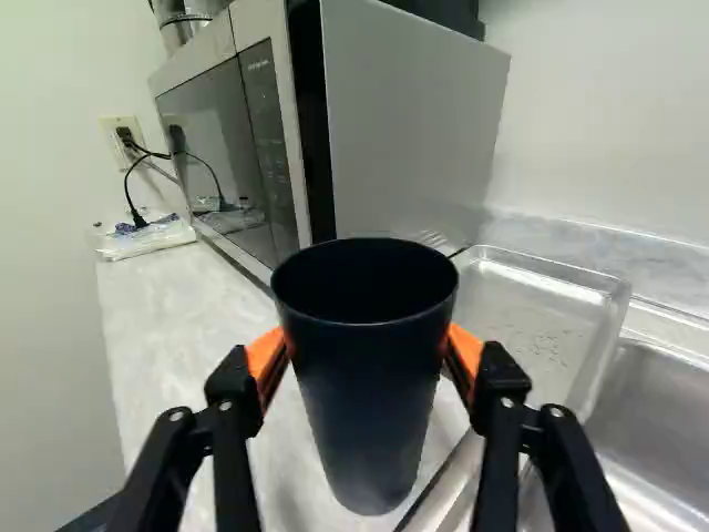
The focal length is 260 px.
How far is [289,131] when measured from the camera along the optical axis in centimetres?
20.4

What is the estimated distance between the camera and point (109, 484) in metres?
0.78

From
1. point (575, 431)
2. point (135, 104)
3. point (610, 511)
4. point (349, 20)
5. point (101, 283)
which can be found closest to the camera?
point (610, 511)

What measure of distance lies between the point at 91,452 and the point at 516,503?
1.14 m

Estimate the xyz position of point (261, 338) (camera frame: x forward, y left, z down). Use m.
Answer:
(0.160, 0.063, 0.037)

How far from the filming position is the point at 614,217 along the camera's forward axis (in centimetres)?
40.0

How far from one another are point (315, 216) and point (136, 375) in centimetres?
26.0

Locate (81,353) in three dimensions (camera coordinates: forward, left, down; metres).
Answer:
(0.639, 0.716, 0.189)

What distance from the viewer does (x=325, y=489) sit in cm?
18.5

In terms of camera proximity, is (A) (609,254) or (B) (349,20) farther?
(A) (609,254)

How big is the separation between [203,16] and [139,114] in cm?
31.5

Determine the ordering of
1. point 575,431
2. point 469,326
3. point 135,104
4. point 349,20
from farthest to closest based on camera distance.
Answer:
1. point 135,104
2. point 469,326
3. point 349,20
4. point 575,431

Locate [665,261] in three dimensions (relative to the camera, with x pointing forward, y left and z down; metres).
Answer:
(0.357, -0.421, -0.024)

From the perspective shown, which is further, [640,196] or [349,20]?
[640,196]

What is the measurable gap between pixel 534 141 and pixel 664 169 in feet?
0.57

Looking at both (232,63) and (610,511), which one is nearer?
(610,511)

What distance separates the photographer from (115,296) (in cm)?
41.2

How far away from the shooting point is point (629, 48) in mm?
325

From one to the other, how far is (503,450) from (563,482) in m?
0.02

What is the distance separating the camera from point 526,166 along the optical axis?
1.511 feet

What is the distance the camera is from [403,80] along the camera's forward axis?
0.25 metres

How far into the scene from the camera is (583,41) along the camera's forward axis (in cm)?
35.5

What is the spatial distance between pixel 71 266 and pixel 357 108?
30.12 inches
